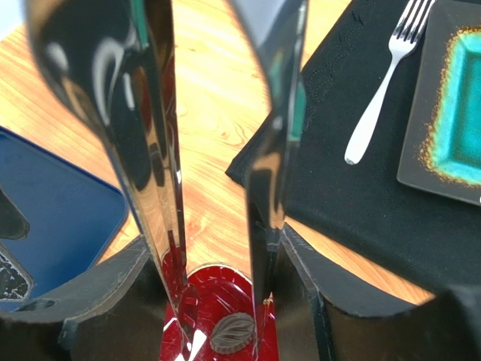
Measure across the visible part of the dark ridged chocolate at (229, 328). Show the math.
Actual span ~ 2.5 cm
Edges: (224, 317), (240, 349)
Span in pixels = sqrt((240 - 224)**2 + (349 - 317)**2) = 36 px
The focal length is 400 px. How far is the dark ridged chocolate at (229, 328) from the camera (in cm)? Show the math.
Distance = focal length * actual span / span in pixels = 400 * 2.5 / 36 = 27.8 cm
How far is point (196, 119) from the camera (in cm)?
37.9
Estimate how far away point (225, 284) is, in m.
0.301
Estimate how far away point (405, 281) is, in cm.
29.8
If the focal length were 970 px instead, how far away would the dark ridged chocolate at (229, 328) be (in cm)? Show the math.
Distance = focal length * actual span / span in pixels = 970 * 2.5 / 36 = 67.4 cm
